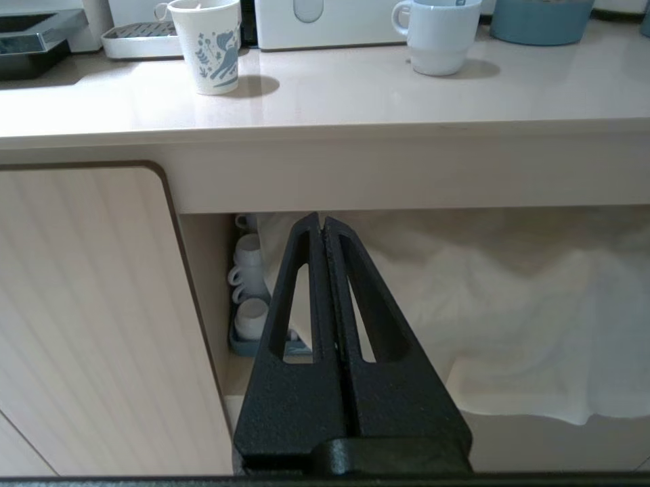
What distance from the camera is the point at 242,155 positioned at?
1.496ft

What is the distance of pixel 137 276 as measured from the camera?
0.545 metres

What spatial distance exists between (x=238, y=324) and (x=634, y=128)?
62.5 centimetres

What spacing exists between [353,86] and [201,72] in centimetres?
17.3

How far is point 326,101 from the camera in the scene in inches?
18.96

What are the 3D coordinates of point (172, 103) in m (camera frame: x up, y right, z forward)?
(0.158, -0.170, 0.482)

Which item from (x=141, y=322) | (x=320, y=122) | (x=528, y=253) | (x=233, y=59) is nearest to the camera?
(x=320, y=122)

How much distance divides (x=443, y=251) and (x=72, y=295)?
559 millimetres

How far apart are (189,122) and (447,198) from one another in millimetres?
290

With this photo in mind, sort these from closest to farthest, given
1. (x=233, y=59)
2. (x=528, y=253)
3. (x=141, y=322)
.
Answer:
(x=233, y=59), (x=141, y=322), (x=528, y=253)

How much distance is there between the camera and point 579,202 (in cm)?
52.2

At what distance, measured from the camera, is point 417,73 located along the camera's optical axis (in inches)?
21.61

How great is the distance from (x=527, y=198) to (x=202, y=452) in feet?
2.415

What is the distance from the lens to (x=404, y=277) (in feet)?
2.458

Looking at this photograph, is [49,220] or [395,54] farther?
[395,54]

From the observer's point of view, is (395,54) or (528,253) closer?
(395,54)

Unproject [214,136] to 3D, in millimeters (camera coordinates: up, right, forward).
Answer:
(109, -111, 438)

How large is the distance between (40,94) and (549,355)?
845mm

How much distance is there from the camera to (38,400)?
2.388 ft

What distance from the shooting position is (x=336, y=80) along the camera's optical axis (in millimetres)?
534

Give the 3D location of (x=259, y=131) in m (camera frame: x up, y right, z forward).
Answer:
(0.112, -0.065, 0.437)

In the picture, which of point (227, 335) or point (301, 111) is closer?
point (301, 111)

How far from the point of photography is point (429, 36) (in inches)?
20.00
